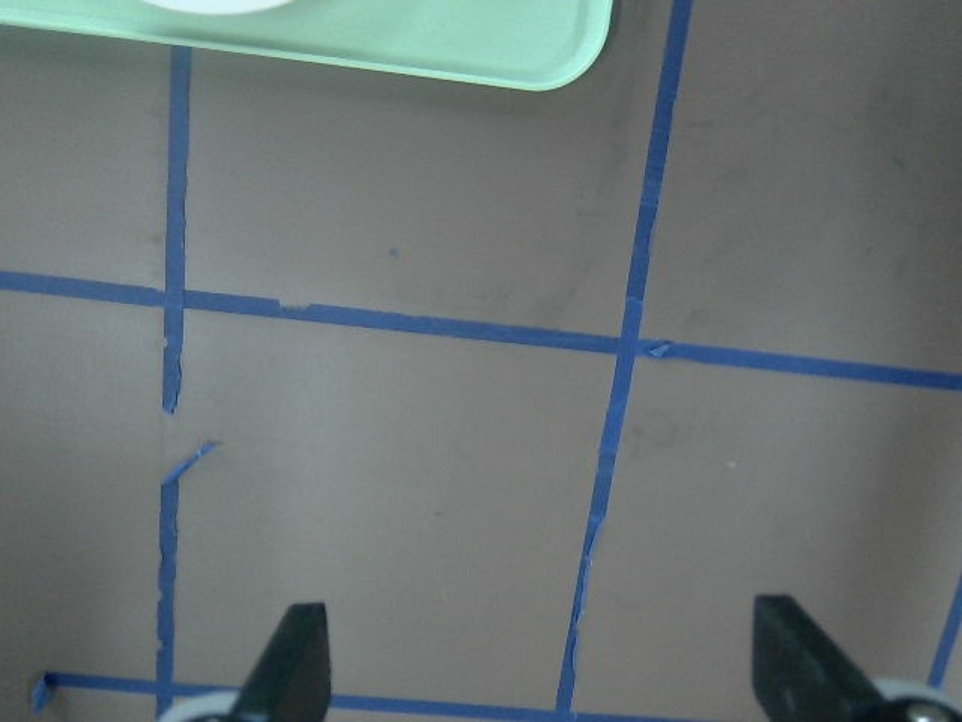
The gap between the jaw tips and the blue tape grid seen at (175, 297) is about 286 millimetres.
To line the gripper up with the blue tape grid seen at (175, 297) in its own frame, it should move 176 millimetres left and 71 millimetres up.
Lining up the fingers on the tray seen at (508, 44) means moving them 2 millimetres left and 194 millimetres up.
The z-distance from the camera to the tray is 341 millimetres.
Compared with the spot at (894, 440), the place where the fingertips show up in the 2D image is lower.
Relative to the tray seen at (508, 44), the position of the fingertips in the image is lower.
